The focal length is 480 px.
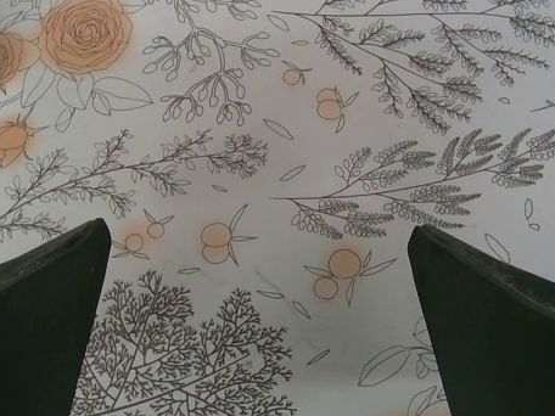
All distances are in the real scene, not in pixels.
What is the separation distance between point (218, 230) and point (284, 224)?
0.96 inches

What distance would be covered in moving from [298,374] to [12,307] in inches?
4.03

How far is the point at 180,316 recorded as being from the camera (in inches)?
6.76

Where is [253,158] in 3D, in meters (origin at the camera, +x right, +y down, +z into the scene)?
(-0.009, -0.019, 0.184)

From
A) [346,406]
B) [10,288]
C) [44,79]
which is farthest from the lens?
[44,79]

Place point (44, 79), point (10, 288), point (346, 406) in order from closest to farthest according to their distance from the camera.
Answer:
1. point (10, 288)
2. point (346, 406)
3. point (44, 79)

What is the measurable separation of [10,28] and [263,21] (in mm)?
109

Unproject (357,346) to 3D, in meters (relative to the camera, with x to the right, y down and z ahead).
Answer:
(0.027, 0.048, 0.170)

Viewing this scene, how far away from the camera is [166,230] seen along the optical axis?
0.584 feet

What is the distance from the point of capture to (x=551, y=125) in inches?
7.33

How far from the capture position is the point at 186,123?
187mm

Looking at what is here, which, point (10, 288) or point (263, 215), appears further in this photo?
point (263, 215)

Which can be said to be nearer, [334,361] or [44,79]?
[334,361]

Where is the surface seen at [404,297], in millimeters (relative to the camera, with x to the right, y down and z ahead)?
(45, 31, 173)

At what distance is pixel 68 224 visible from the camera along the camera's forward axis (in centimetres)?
17.8

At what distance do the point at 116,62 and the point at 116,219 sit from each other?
66mm

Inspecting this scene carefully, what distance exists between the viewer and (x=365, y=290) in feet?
0.570

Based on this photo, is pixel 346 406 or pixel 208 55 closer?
pixel 346 406

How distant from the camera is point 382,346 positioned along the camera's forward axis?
0.558ft

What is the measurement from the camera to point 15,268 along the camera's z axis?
0.337 ft

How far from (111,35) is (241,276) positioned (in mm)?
114

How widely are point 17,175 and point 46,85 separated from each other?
0.128 ft

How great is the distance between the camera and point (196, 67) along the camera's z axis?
191 mm
